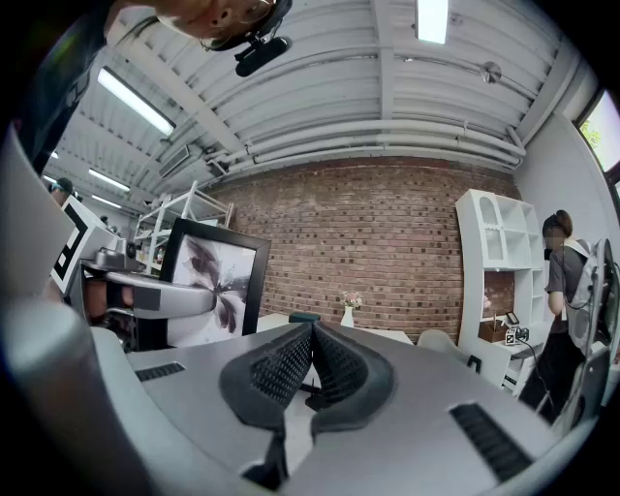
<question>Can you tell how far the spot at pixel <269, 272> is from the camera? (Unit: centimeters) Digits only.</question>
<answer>159</answer>
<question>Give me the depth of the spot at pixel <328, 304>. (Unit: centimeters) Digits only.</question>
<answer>133</answer>
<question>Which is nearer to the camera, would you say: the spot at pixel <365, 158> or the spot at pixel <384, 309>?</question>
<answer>spot at pixel <384, 309></answer>
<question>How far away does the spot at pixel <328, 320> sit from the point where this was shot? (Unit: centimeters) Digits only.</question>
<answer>129</answer>
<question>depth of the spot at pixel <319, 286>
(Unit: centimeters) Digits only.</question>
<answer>140</answer>
